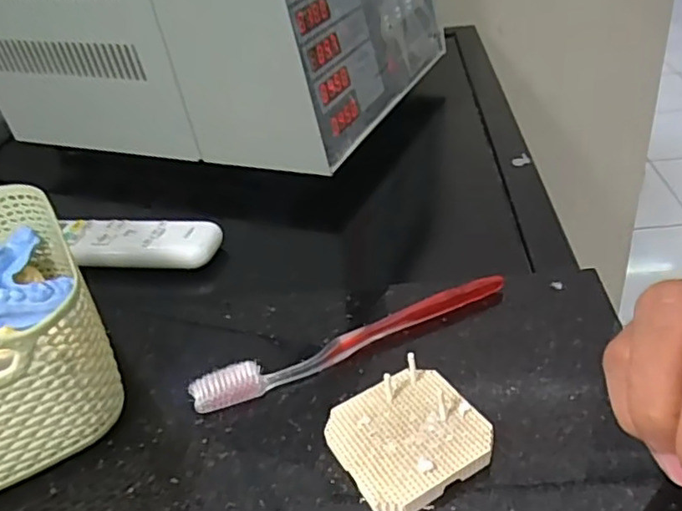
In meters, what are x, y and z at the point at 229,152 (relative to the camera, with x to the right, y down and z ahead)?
(-0.093, -0.087, 0.536)

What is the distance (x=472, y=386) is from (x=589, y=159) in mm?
1144

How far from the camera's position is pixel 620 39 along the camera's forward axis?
1.096 meters

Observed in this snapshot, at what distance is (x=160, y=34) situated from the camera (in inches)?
19.26

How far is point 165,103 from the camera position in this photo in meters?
0.533

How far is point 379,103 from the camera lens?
57.9 centimetres

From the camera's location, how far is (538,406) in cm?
28.3

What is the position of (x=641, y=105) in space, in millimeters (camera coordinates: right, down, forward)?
(638, -315, 1228)

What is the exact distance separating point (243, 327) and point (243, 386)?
5.8 cm

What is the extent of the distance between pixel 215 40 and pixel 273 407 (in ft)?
0.933

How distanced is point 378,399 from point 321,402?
0.108 ft

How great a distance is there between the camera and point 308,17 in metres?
0.485

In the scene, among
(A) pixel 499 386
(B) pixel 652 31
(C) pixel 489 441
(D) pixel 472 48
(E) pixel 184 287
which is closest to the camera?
(C) pixel 489 441

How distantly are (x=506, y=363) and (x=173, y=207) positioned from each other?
0.413 metres

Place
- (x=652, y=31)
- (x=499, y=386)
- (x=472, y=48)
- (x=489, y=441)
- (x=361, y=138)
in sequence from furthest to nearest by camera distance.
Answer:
1. (x=652, y=31)
2. (x=472, y=48)
3. (x=361, y=138)
4. (x=499, y=386)
5. (x=489, y=441)

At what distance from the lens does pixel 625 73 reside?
1.162 m

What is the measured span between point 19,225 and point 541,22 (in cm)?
89.9

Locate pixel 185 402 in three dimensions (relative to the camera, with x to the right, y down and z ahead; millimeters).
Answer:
(-82, 80, 326)

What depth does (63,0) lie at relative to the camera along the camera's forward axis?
0.519 metres

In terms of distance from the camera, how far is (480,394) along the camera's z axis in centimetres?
29.5

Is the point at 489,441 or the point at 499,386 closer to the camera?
the point at 489,441

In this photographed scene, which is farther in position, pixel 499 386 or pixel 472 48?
pixel 472 48

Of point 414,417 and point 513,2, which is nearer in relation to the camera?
point 414,417
